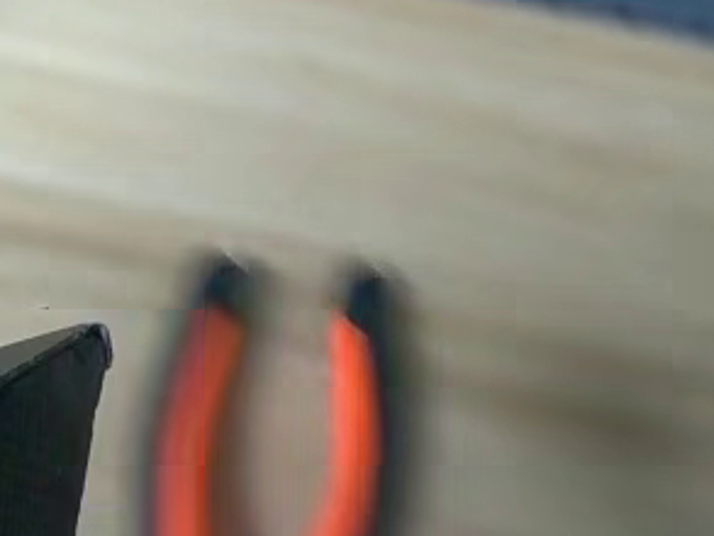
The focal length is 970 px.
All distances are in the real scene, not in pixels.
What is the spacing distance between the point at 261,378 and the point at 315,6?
12.5cm

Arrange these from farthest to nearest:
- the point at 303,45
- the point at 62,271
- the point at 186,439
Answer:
the point at 303,45 → the point at 62,271 → the point at 186,439

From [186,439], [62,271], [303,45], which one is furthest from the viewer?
[303,45]

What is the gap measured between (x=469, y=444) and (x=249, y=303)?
63 millimetres

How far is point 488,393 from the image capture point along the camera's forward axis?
231mm

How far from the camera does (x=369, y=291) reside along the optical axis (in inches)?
9.35

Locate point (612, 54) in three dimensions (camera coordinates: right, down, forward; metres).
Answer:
(0.079, -0.066, 0.297)

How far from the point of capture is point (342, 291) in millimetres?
238

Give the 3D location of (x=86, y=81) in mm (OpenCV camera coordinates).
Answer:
(-76, -52, 269)

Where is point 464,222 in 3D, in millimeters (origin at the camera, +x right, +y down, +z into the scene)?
(29, -12, 258)

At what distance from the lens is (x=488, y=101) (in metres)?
0.28

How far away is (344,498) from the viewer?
0.648 feet

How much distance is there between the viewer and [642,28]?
0.985 feet

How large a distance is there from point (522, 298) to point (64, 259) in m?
0.12

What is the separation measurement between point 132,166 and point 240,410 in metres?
0.08

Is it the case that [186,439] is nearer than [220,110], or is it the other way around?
[186,439]

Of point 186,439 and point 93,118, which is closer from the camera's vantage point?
point 186,439

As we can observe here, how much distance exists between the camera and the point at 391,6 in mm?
296

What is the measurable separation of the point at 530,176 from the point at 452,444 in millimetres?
85

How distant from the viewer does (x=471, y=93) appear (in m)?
0.28

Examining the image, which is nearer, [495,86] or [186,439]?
[186,439]

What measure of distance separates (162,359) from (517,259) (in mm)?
96

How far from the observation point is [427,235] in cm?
25.4
